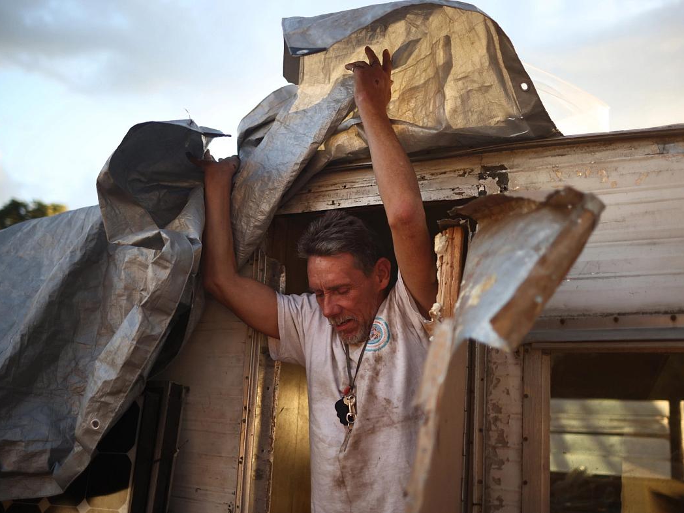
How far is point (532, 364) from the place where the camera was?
2.39m

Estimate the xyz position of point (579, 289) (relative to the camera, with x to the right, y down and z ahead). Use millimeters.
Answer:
(906, 126, 2342)

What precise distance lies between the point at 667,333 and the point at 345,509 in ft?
4.52

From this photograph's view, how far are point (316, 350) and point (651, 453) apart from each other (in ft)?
4.61

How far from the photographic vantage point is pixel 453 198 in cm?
264

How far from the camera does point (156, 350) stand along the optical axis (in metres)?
2.57

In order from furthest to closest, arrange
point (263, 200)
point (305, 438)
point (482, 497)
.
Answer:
point (305, 438)
point (263, 200)
point (482, 497)

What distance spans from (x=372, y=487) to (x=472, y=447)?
0.42m

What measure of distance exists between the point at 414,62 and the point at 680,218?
1226 mm

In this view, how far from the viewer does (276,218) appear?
3.14 m

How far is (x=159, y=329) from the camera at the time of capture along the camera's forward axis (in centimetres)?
256

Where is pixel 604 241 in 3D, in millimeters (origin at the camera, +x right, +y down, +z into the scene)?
(1009, -59, 2357)

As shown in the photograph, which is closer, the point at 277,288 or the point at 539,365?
the point at 539,365

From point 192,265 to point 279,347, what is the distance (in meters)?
0.56

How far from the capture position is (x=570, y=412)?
2.41 metres

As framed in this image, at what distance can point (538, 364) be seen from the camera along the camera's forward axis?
7.82 ft

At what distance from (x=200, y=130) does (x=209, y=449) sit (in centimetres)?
147

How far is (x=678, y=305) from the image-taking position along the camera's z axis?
7.22 feet

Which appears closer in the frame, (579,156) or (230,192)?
(579,156)

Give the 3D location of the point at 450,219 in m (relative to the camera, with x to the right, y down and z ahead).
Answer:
(0.35, -0.12, 2.00)

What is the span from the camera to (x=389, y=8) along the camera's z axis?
8.01 feet

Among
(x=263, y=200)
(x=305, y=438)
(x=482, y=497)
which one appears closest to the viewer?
(x=482, y=497)

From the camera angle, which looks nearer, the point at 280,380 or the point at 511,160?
the point at 511,160
